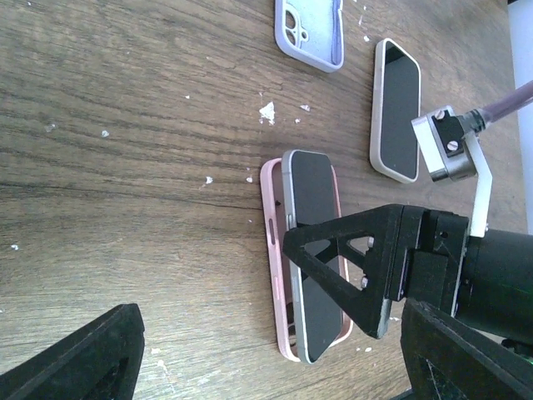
gripper-frame vertical shift to the case located at column 313, row 41 (millimetres): up 81
remaining fingertip advance to the phone located at column 396, row 71 (millimetres): 314
left/right shift for the phone located at column 396, row 71 (millimetres): right 139
the case located at column 313, row 41 L/R of the fingertips: right
